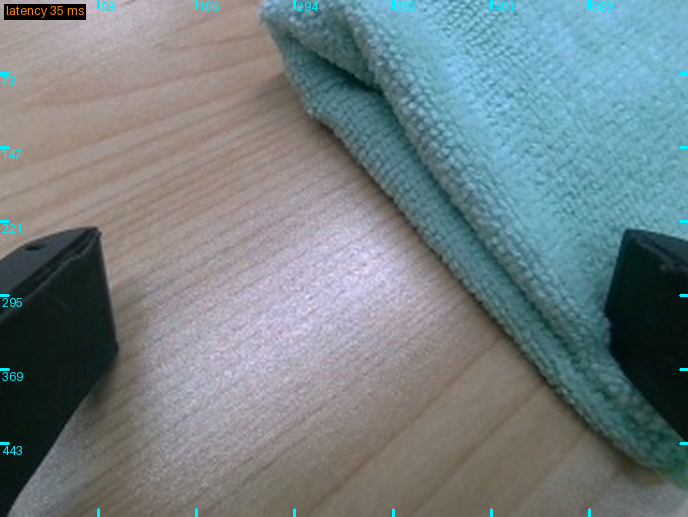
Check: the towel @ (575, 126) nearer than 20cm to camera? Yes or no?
Yes

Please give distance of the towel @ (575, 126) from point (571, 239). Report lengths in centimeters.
2.6cm

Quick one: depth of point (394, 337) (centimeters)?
10.0cm

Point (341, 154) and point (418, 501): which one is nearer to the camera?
Point (418, 501)

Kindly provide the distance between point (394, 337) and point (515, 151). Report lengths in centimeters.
4.3cm

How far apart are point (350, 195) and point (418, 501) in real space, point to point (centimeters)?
6.2cm

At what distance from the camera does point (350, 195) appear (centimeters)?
11.2cm

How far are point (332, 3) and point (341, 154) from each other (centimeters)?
3.2cm

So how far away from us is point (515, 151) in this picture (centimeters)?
9.9cm

